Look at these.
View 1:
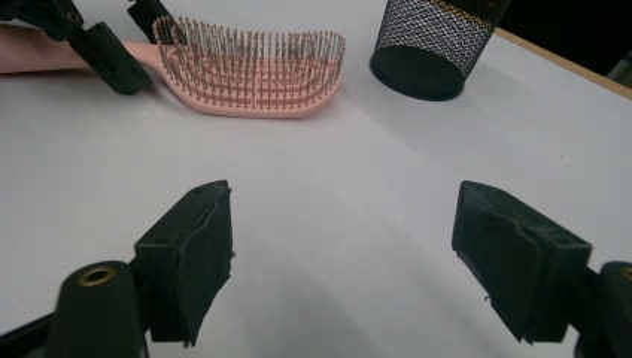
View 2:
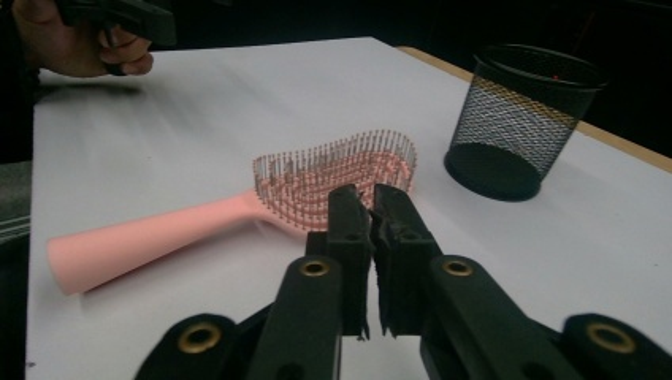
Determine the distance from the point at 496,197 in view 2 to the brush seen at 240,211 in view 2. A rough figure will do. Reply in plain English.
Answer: About 197 millimeters apart.
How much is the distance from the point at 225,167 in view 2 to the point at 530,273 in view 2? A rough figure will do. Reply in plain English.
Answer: Just about 228 millimeters.
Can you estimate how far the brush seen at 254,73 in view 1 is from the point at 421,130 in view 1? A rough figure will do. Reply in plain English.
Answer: About 121 millimeters apart.
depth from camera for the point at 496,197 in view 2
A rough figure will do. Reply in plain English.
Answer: Estimated at 273 millimeters.
